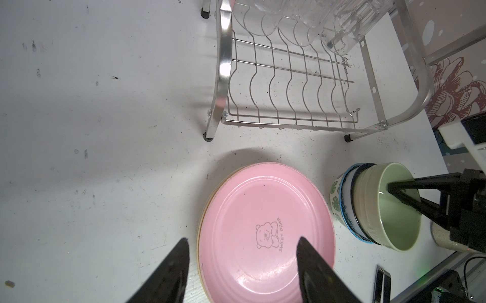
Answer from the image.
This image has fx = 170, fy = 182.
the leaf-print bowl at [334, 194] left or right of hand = Right
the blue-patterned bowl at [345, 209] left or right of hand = Right
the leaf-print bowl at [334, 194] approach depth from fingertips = 164 millimetres
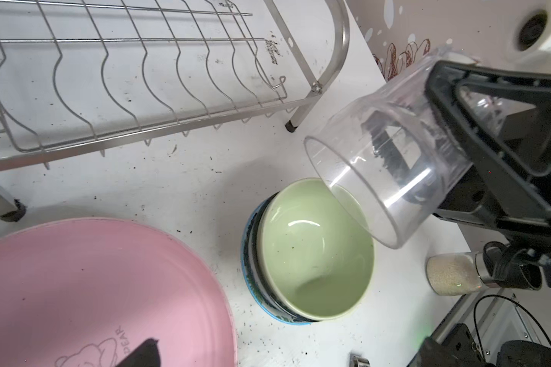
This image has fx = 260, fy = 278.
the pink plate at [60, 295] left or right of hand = Left
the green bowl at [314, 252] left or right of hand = Right
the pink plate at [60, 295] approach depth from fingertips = 79 millimetres
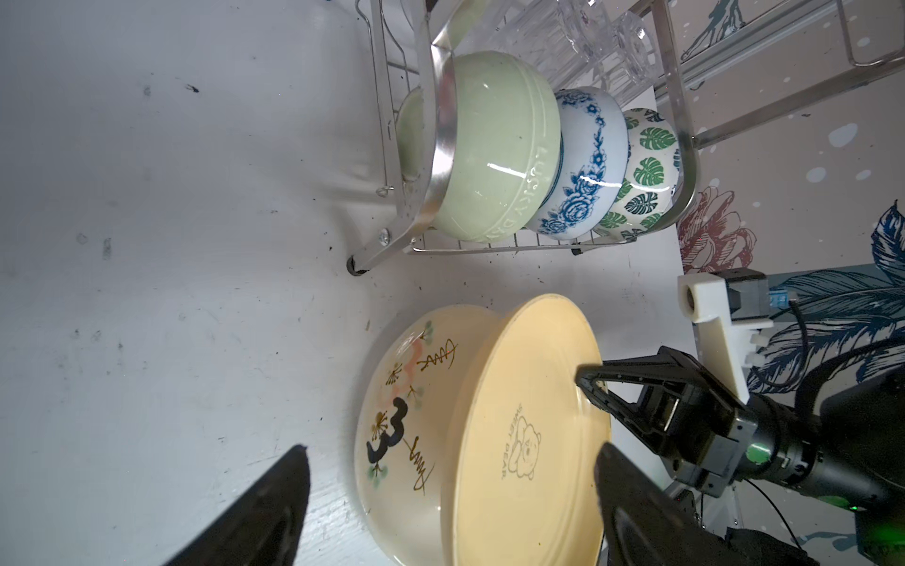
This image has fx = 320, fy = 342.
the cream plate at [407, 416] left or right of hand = Left
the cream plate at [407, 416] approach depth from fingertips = 122 millimetres
